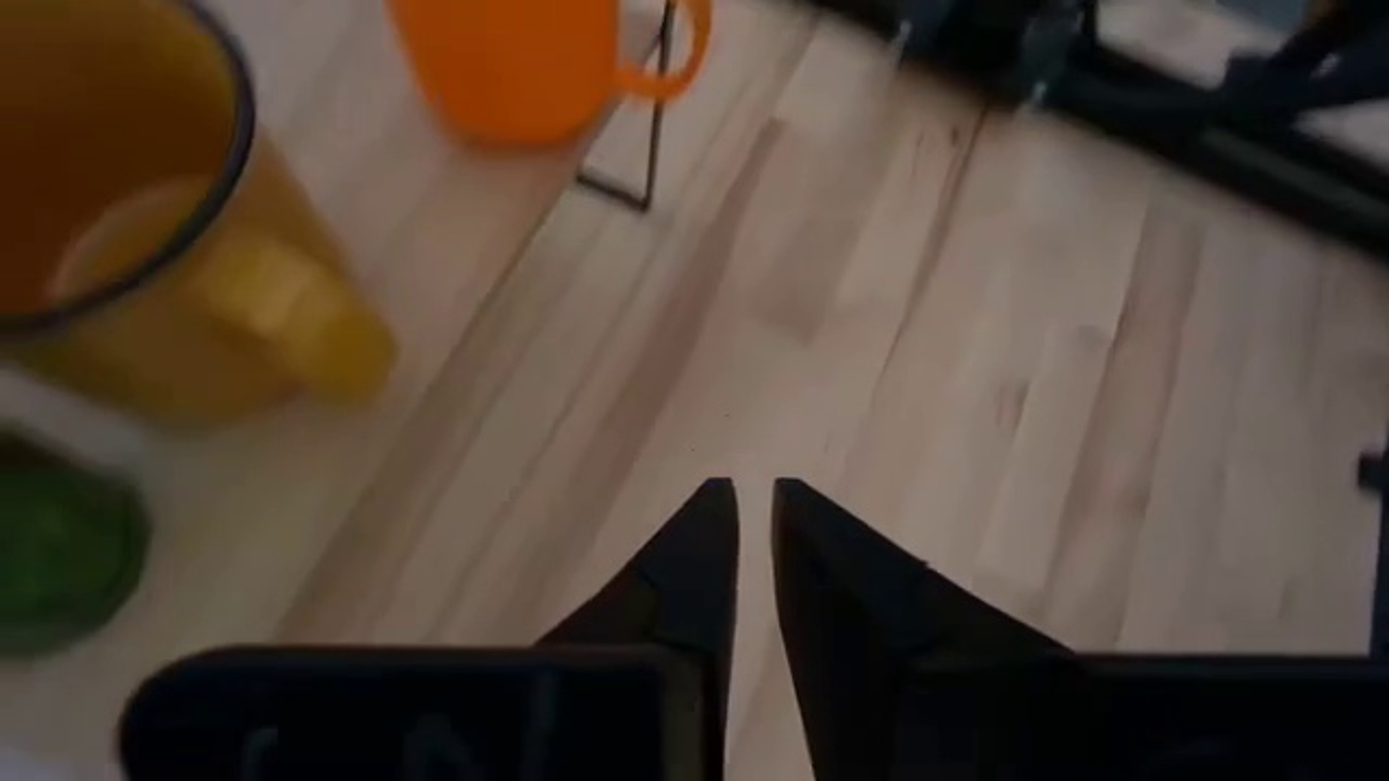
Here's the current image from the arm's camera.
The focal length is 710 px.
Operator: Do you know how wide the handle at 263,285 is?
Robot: Somewhere near 2.7 cm.
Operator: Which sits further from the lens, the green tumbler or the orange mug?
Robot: Farther: the orange mug
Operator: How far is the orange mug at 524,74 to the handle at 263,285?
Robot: Estimated: 12.6 cm.
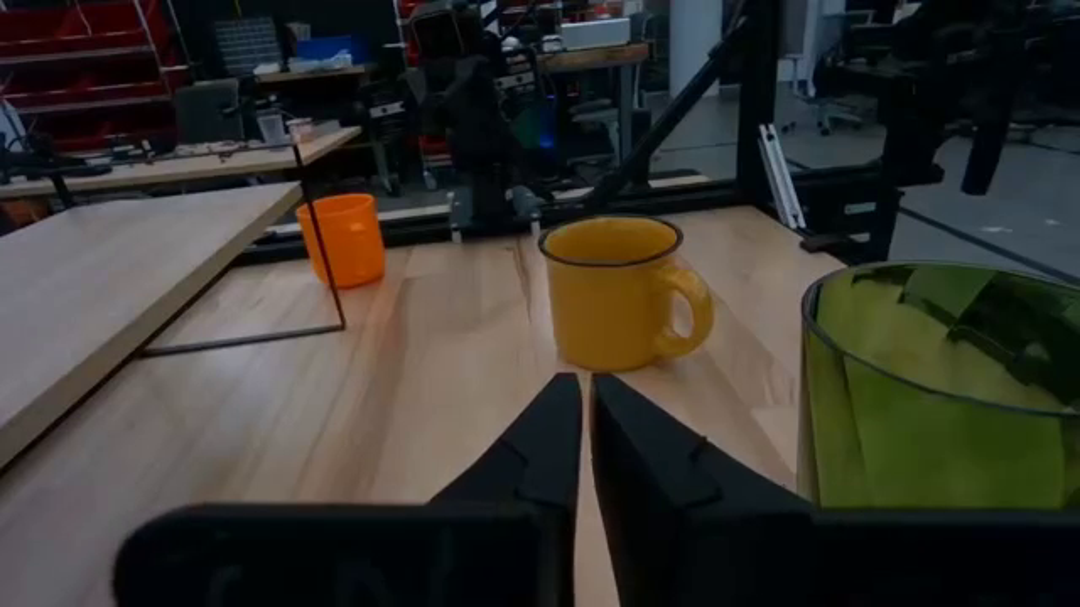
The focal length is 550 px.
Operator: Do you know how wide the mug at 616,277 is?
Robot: Somewhere near 11.2 cm.
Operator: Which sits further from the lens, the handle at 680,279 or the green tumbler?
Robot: Farther: the handle
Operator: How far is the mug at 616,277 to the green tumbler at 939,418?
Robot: Estimated: 26.3 cm.
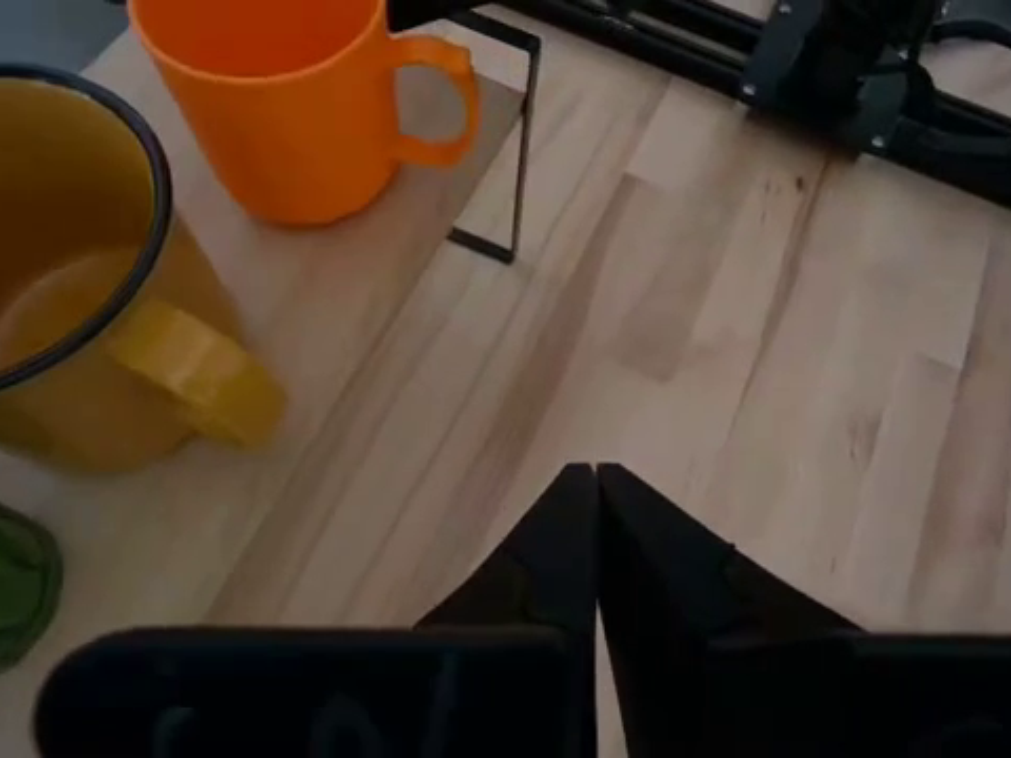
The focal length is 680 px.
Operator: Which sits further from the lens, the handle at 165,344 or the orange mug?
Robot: Farther: the orange mug
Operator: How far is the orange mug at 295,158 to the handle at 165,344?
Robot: Estimated: 9.8 cm.
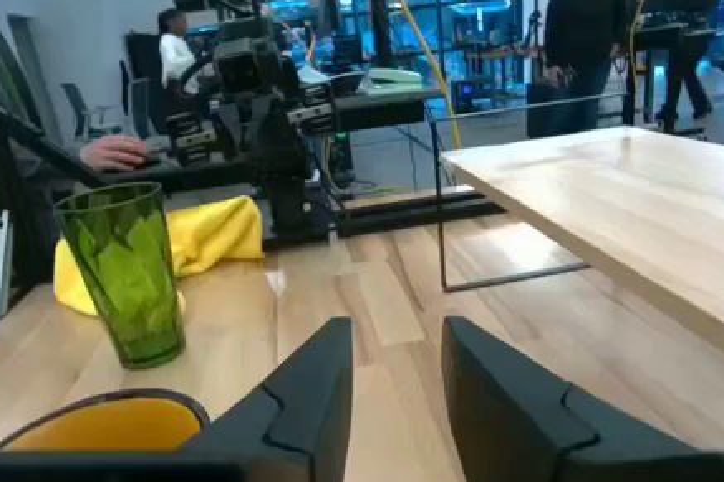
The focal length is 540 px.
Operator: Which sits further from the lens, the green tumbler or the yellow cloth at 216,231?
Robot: Farther: the yellow cloth
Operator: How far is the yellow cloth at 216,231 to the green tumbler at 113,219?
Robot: Estimated: 26.4 cm.
